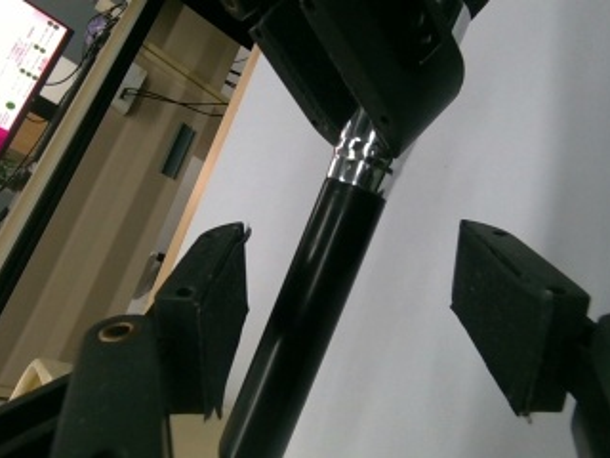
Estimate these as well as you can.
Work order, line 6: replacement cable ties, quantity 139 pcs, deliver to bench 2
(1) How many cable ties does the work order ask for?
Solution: The work order asks for 139 pcs of cable ties.
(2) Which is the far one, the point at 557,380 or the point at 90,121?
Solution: the point at 90,121
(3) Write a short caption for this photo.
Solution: A black rod with a shiny metal collar lies between the open jaws of a gripper above a white surface.
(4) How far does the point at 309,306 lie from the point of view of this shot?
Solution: 9.9 cm
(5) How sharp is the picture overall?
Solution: Slightly soft and grainy
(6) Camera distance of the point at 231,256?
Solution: 9.3 cm
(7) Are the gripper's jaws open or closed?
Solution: The jaws are open, with a gap between them.
